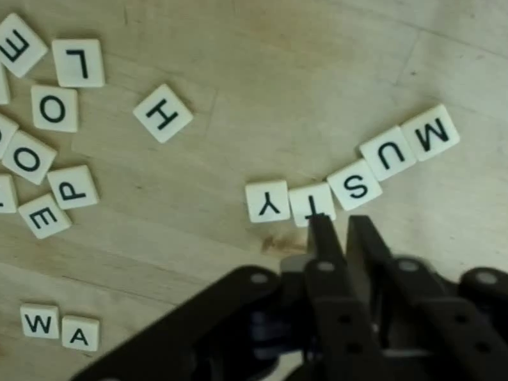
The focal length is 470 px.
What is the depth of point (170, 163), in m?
0.209
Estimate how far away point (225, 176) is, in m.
0.210
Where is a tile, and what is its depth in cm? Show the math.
Position in the image: (163, 115)
Edge pixels: (147, 96), (178, 131)
Apparent span = sqrt((178 - 147)**2 + (131 - 96)**2) = 47 px
True span ~ 1.9 cm
Distance = focal length * true span / apparent span = 470 * 1.9 / 47 = 19.0 cm
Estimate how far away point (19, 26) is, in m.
0.185
